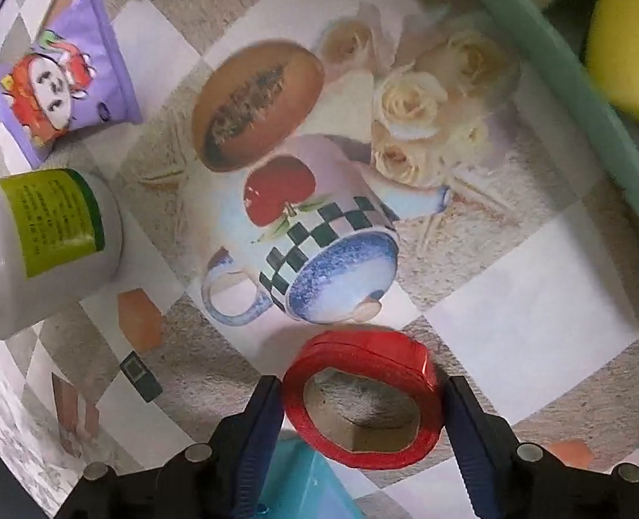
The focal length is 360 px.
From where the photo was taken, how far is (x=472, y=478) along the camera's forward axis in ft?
0.241

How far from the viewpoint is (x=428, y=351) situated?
0.391ft

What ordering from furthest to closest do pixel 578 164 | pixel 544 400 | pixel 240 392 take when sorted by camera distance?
pixel 240 392 → pixel 544 400 → pixel 578 164

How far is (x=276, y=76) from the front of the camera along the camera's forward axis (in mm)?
111

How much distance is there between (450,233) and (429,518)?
0.462 ft

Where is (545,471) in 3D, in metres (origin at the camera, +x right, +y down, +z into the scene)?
(0.048, 0.046, 0.057)

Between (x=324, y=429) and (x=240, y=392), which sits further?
(x=240, y=392)

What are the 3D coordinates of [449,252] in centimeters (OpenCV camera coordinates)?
(4.1, -0.3, 11.0)

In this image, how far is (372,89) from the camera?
10.4cm

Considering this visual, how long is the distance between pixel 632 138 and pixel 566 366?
0.285ft

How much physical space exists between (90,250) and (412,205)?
4.74 inches

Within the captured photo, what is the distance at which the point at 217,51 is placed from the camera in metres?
0.114

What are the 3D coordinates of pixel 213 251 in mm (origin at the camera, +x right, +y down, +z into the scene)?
(-40, -3, 132)

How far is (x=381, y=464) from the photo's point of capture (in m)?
0.114

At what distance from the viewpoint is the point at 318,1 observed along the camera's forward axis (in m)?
0.101

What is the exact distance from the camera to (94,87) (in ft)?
0.355

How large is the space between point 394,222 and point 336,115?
4.0 cm

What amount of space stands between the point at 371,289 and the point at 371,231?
20 mm

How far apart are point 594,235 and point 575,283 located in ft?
0.059

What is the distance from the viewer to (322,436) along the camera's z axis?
12.1cm

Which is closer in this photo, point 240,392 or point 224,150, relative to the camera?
point 224,150

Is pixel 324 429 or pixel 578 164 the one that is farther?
pixel 324 429

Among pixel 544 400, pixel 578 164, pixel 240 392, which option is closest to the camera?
pixel 578 164
